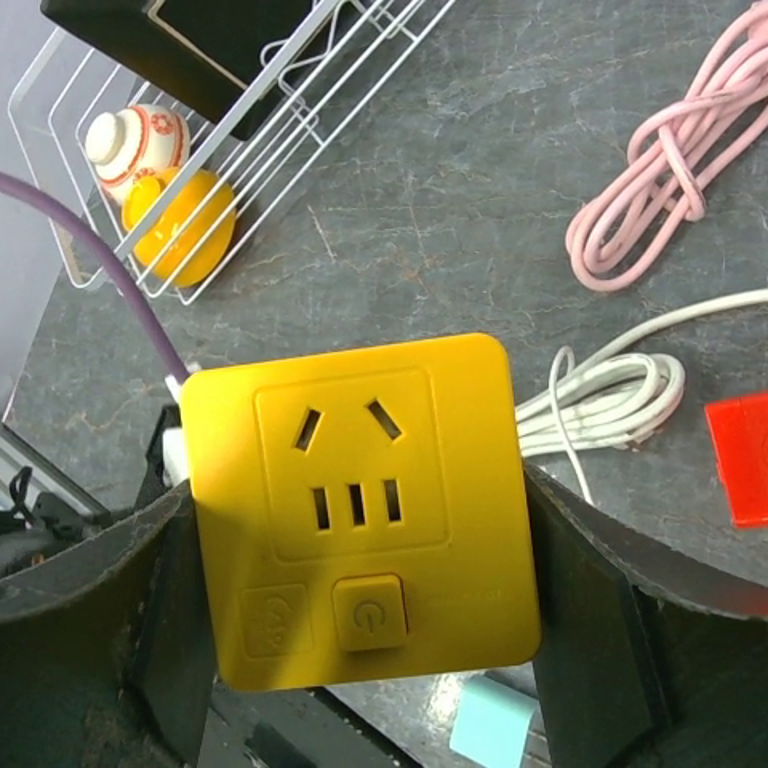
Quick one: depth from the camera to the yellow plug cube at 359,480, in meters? It's about 0.110 meters away.
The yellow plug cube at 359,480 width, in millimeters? It measures about 58 millimeters.
